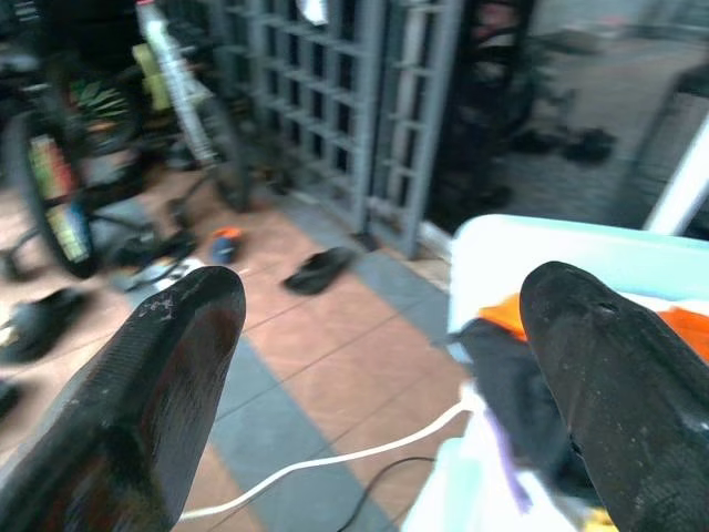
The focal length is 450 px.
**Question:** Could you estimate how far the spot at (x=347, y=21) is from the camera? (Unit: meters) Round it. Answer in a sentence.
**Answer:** The spot at (x=347, y=21) sits about 1.18 m away.

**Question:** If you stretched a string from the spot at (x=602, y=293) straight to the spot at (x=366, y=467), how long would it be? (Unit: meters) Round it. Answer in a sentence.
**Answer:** They're about 0.91 m apart.

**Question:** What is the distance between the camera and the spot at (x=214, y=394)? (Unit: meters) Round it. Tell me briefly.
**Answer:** Somewhere near 0.09 m.

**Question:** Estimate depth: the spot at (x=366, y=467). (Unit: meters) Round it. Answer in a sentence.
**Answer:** Its depth is about 0.90 m.

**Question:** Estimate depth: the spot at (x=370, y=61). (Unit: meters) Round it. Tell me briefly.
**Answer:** 1.12 m, roughly.

